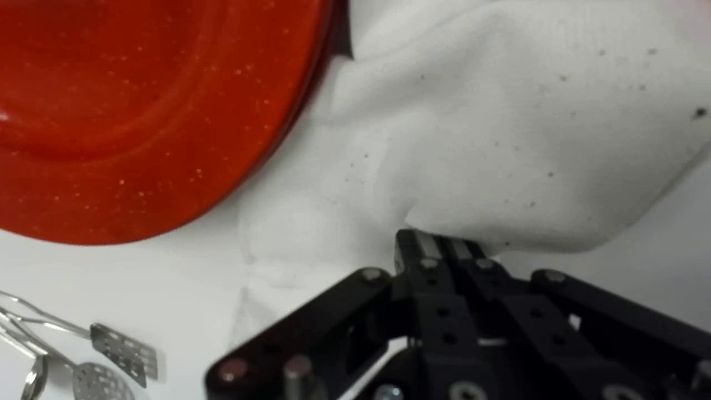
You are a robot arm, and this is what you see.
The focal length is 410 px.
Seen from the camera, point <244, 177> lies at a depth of 15.3 centimetres.
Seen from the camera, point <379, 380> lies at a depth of 8.7 centimetres.
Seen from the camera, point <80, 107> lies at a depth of 17.9 centimetres.
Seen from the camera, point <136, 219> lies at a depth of 17.3 centimetres.
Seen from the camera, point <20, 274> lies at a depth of 25.0 centimetres.
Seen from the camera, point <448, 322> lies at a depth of 9.5 centimetres.
